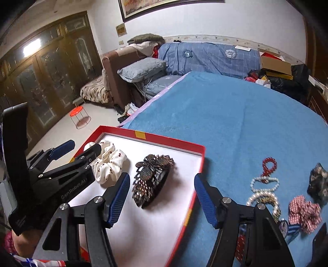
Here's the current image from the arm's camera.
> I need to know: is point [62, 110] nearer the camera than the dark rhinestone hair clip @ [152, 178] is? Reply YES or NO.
NO
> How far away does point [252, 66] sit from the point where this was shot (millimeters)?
About 929 mm
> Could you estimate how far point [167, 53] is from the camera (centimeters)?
About 148.7 cm
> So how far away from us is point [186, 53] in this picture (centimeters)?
About 133.8 cm
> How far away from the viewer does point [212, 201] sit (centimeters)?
About 6.8 cm
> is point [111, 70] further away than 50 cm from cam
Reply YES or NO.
YES
